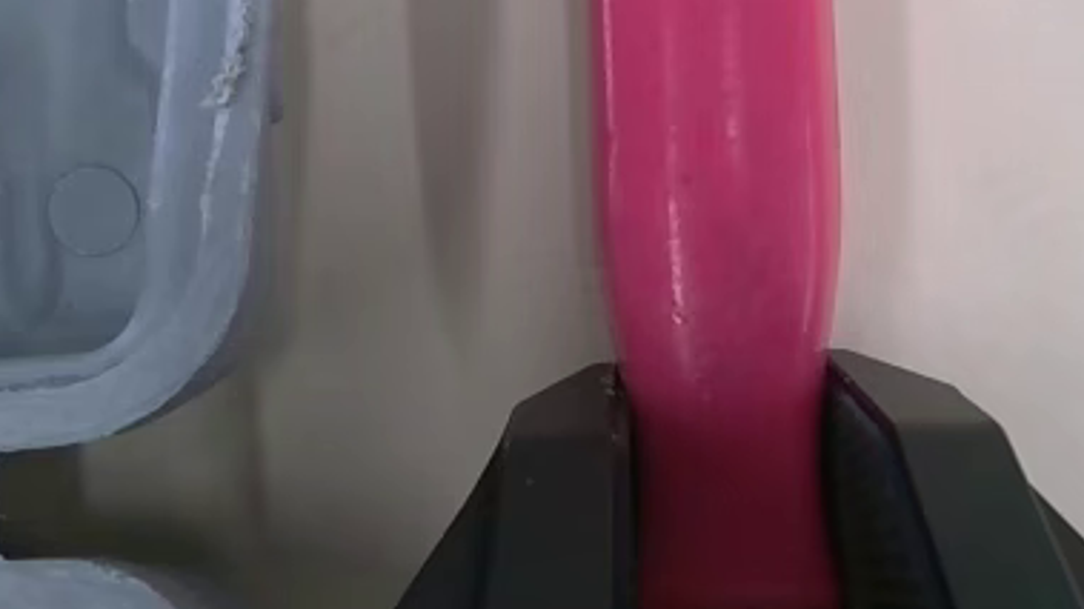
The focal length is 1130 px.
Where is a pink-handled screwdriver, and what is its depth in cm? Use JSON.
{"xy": [707, 27], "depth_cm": 8.9}
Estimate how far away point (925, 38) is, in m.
0.107
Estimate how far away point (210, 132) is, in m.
0.086
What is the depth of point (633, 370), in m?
0.091
